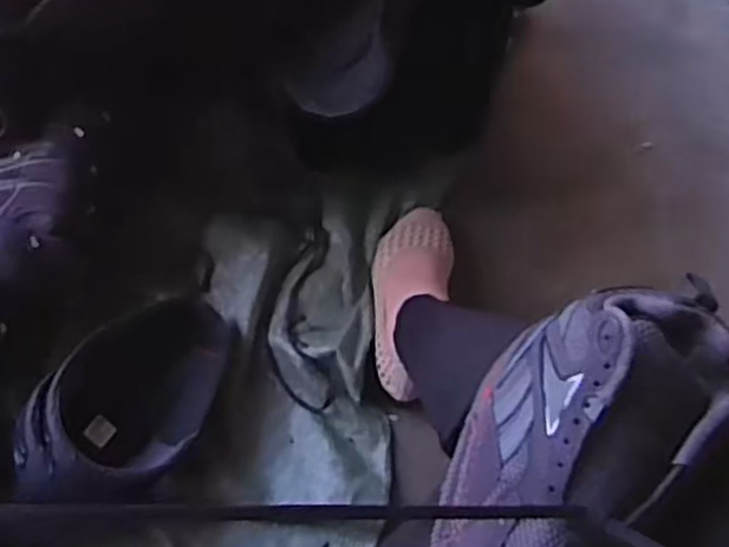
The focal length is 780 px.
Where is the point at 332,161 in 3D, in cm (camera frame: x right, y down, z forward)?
(-4.1, -13.7, 95.4)

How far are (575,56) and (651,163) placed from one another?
0.591ft

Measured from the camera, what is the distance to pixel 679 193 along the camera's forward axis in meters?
1.022

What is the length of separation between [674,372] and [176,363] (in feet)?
1.933

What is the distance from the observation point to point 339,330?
0.915m

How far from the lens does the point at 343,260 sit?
970 millimetres

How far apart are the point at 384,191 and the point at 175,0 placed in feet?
1.117

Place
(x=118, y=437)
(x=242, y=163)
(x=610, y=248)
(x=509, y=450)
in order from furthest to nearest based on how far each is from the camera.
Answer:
(x=610, y=248), (x=242, y=163), (x=118, y=437), (x=509, y=450)

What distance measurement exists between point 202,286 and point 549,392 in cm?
56.8

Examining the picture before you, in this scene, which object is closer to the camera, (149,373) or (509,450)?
(509,450)

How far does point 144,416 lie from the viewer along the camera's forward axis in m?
0.861

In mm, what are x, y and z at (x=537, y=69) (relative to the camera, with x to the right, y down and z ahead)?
(236, -282, 1094)

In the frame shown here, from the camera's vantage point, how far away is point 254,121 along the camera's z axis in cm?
91.1

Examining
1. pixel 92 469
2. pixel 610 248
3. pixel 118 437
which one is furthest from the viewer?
pixel 610 248

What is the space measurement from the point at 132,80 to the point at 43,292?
0.250 metres

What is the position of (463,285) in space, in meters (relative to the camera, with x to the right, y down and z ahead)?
(0.121, 0.015, 0.970)

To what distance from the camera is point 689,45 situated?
45.05 inches

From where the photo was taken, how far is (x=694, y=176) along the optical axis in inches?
40.32

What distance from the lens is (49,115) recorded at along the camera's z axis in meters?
0.794

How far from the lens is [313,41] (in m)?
0.752

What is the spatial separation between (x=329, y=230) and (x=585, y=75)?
0.409 m

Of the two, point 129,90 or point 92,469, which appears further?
point 129,90

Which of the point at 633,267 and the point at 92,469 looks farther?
the point at 633,267
